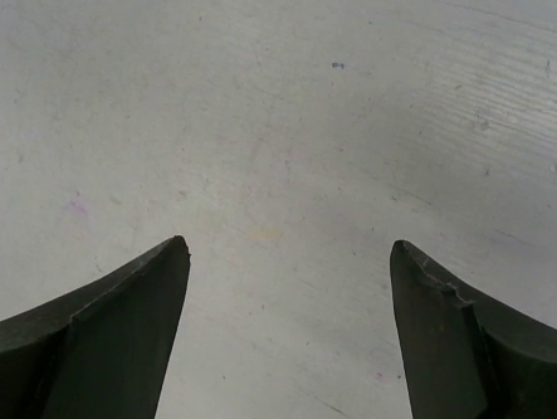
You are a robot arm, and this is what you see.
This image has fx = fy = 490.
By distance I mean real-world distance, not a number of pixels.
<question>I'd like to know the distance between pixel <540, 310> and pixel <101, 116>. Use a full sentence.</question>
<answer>The 3D distance between pixel <540, 310> and pixel <101, 116> comes to 30.0 centimetres.</answer>
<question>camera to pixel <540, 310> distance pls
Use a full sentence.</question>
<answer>The camera sees pixel <540, 310> at a depth of 22.8 centimetres.</answer>
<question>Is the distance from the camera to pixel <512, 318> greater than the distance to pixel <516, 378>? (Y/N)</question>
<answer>Y</answer>
